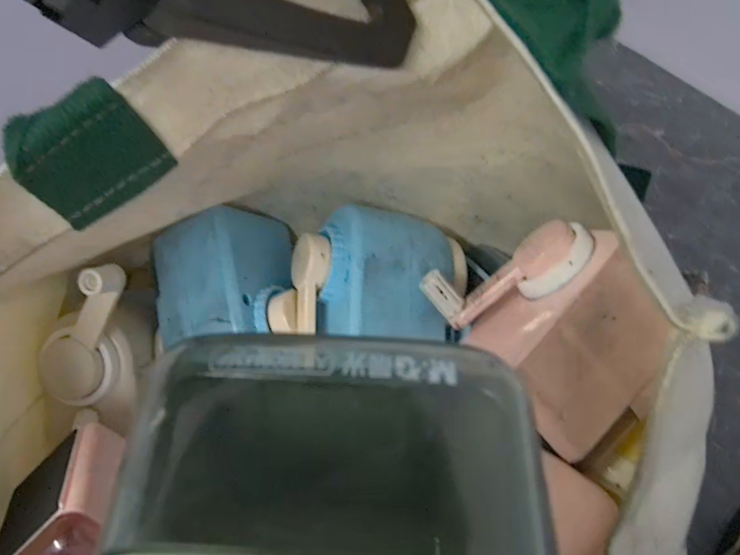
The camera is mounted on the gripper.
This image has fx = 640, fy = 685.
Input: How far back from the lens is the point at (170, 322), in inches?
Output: Around 11.9 in.
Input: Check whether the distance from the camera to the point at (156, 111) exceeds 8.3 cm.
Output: Yes
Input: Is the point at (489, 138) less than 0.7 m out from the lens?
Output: Yes
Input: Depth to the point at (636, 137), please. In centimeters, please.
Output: Its depth is about 54.0 cm.
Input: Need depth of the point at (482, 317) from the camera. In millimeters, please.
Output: About 286 mm.
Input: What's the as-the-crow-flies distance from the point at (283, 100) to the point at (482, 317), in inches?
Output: I'd say 5.2 in.
